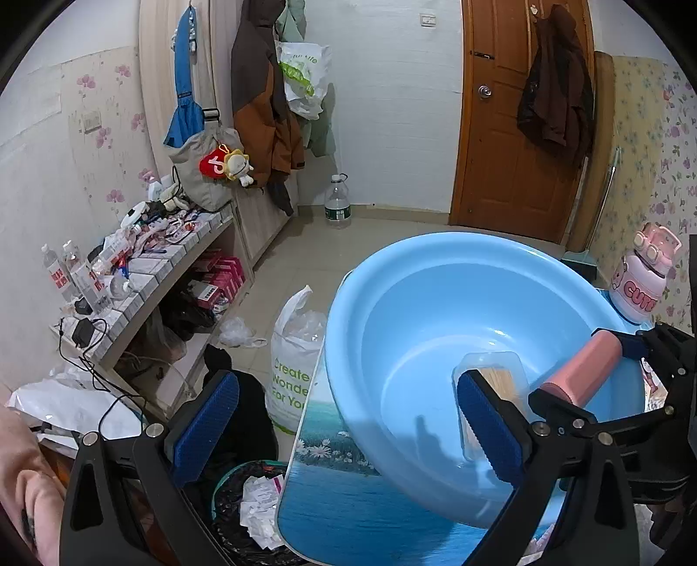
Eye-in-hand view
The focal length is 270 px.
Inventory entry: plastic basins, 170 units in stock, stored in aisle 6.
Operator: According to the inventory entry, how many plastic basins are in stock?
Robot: There are 170 units of plastic basins in stock.
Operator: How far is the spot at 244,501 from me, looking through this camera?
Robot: 41.4 cm
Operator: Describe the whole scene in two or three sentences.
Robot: Two black robot grippers reach into a lived-in room, where a large light blue basin sits on a table with a sea-patterned top. On the left, a low bench is crowded with bottles and small items, with bags and clothes hanging above it. At the back there is a brown door with a dark jacket hanging on it, and a big clear bottle stands on the floor by the wall.
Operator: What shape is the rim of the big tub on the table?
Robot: Round
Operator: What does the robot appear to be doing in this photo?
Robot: It seems to be moving items into or out of a large tub with its grippers.
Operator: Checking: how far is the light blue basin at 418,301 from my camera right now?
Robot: 24.9 cm
